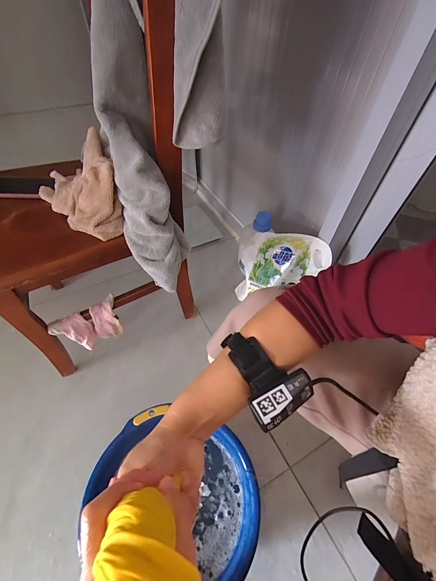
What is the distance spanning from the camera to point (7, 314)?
0.529m

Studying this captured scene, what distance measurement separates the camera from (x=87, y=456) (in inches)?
25.66

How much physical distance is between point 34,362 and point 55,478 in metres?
0.336

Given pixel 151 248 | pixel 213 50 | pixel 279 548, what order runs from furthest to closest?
pixel 279 548
pixel 151 248
pixel 213 50

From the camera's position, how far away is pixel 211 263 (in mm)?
1072

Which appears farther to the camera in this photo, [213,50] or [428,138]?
[428,138]

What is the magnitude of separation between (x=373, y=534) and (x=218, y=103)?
2.178 feet

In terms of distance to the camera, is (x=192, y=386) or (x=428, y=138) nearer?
(x=192, y=386)

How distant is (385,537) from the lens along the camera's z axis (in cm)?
35.5

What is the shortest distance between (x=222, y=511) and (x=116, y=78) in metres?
0.805

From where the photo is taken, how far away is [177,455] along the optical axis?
0.265 metres

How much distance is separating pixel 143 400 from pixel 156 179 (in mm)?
586

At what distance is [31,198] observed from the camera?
0.598m

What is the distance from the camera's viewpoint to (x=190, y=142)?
42.9cm

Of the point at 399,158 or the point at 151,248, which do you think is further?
the point at 399,158

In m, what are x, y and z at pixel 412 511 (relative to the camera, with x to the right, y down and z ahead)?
(0.168, 0.191, 0.228)

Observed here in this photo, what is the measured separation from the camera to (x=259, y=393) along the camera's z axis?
272mm

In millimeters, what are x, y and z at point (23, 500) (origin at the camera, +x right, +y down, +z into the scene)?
(-434, 469, 588)

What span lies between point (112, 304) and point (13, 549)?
0.538m

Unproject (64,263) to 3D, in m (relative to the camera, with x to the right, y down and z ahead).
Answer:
(-0.288, -0.050, 0.495)

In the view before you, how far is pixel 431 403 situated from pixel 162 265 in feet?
1.444

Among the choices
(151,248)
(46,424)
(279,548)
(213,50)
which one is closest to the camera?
(213,50)

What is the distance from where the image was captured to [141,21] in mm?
354
